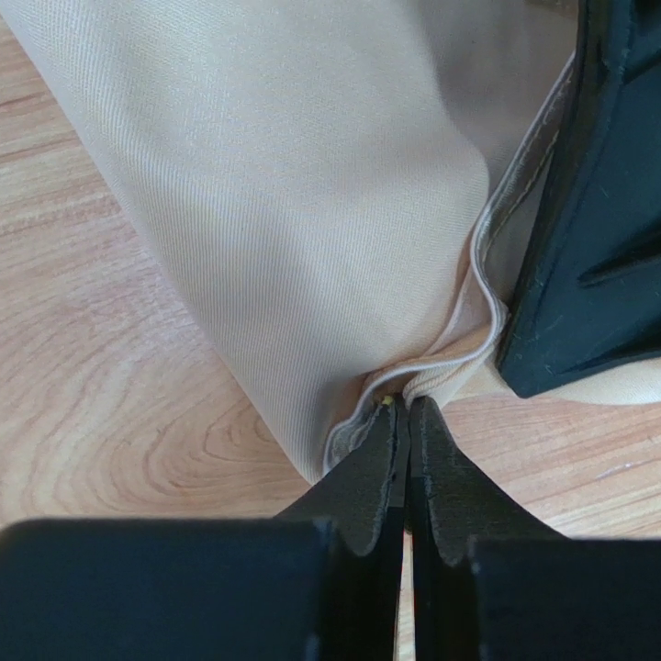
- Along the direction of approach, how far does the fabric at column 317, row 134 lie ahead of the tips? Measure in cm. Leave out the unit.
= 4.0
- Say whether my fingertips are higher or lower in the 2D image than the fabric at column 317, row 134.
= lower
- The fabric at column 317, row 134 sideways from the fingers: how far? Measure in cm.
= 2.1 to the left
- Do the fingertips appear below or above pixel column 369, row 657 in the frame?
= above
